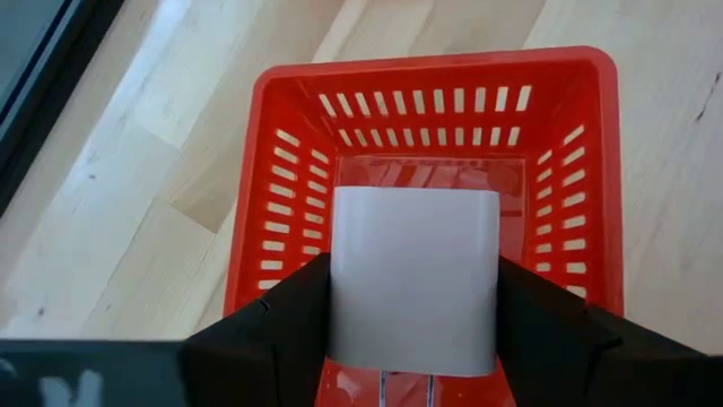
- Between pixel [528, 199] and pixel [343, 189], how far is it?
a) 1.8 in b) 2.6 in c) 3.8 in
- c) 3.8 in
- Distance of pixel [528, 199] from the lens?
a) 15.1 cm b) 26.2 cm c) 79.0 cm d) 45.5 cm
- a) 15.1 cm
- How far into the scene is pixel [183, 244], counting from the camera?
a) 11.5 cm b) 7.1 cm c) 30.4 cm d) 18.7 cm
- d) 18.7 cm
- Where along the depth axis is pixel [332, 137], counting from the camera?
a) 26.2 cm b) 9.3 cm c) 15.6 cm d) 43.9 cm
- c) 15.6 cm
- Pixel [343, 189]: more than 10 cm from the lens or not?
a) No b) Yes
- a) No
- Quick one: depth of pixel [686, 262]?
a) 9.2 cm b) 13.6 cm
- b) 13.6 cm
